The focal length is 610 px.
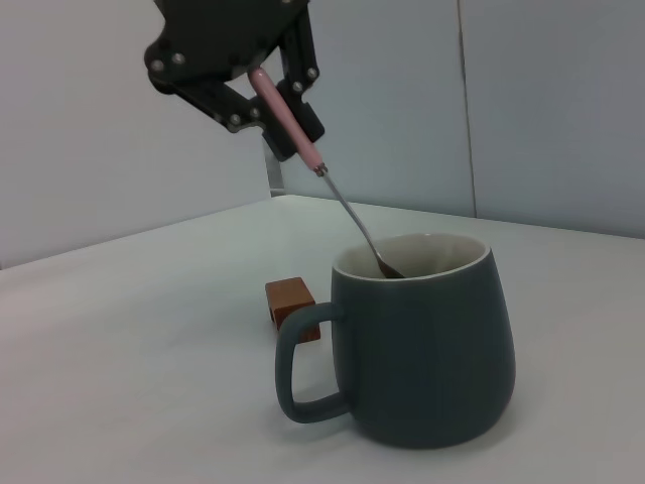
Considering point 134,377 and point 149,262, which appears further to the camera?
point 149,262

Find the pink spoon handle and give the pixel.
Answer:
(284, 120)

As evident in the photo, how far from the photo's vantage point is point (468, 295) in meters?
0.273

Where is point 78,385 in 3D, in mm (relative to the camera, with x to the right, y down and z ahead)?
(-170, 97, 418)

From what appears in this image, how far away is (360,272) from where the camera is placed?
0.318 metres

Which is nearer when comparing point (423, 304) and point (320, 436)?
point (423, 304)

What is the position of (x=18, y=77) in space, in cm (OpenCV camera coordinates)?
(-38.4, -20.6, 76.2)

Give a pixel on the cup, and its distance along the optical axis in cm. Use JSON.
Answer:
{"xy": [423, 348], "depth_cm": 27.5}

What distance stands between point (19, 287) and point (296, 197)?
436 mm

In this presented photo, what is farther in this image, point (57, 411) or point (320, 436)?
point (57, 411)

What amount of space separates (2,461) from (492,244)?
439 millimetres

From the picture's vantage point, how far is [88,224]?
2.768ft

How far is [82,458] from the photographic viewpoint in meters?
0.330

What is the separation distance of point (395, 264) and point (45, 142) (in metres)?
0.625

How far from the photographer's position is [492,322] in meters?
0.283

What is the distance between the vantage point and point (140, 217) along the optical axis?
34.77 inches

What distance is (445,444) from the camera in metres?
0.291

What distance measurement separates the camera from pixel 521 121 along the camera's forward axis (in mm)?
612

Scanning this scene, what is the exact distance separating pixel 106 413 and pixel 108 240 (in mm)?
530
